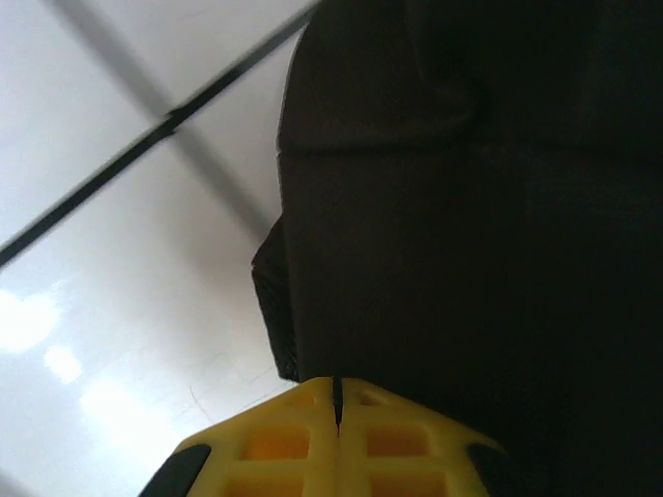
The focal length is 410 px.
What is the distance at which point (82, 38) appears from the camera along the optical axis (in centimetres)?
9.9

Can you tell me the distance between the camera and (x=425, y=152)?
10.3 centimetres

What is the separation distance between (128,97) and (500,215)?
9.8 centimetres

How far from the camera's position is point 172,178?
0.11m

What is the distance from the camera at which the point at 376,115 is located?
0.344ft

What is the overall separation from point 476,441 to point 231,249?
7.7cm

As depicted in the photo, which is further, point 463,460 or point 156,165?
point 156,165

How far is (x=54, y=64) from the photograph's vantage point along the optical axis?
0.324 ft

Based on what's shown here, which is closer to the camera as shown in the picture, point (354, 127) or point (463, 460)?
point (463, 460)

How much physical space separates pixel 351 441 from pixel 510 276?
0.06 meters

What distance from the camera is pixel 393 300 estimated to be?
10.1 centimetres

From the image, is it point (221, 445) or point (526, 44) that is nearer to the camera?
point (221, 445)

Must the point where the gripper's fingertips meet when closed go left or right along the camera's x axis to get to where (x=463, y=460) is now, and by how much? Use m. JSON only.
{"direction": "right", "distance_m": 0.018}

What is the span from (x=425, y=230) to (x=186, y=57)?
7.5 cm

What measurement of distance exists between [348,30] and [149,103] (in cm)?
5.5

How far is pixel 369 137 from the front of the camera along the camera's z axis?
4.13 inches

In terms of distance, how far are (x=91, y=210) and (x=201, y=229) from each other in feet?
0.09

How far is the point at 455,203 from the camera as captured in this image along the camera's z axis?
4.00 inches

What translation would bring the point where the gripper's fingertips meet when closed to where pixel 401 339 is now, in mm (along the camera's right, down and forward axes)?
(16, -13, 6)

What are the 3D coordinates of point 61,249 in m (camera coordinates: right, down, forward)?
(-0.069, -0.001, 0.105)

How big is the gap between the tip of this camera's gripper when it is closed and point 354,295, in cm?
2.5

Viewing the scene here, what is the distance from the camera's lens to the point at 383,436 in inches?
2.83

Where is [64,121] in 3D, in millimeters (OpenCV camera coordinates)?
(-66, -32, 101)

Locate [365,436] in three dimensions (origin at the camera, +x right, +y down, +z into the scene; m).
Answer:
(0.006, 0.031, 0.068)

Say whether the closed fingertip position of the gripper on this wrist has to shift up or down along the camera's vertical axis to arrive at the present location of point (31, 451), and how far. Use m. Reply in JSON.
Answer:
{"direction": "down", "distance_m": 0.021}
